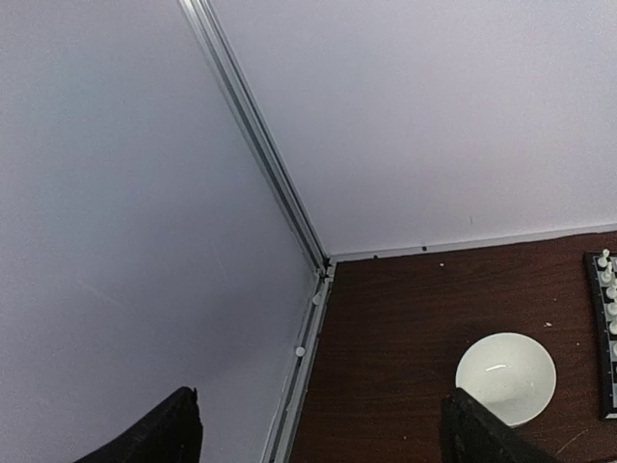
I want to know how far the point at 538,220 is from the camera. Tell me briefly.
Looks like 49.5 cm.
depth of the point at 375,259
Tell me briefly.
I'd say 60.9 cm.
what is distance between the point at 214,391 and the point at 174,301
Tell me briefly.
It comes to 12.4 cm.
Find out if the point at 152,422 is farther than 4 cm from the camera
Yes.
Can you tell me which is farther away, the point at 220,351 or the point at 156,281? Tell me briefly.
the point at 220,351
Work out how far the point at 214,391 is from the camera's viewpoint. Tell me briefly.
Looks like 35.2 cm.
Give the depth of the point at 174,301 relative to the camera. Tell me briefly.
I'd say 32.3 cm.
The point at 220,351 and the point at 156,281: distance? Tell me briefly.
approx 12.9 cm
